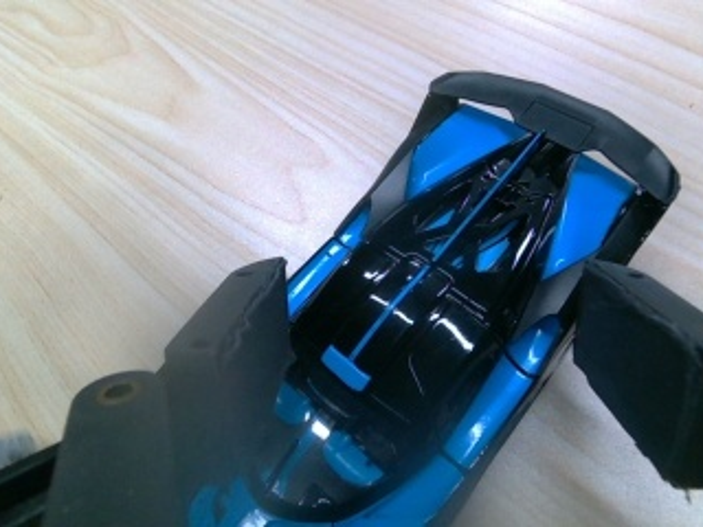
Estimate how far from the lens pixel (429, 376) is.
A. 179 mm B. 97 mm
B
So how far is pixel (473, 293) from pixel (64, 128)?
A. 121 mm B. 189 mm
B
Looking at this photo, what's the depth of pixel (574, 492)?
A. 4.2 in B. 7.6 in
A
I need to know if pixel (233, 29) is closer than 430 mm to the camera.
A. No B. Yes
B
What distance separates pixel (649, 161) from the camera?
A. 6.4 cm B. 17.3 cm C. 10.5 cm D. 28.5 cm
C
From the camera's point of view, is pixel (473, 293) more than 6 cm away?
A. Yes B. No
A
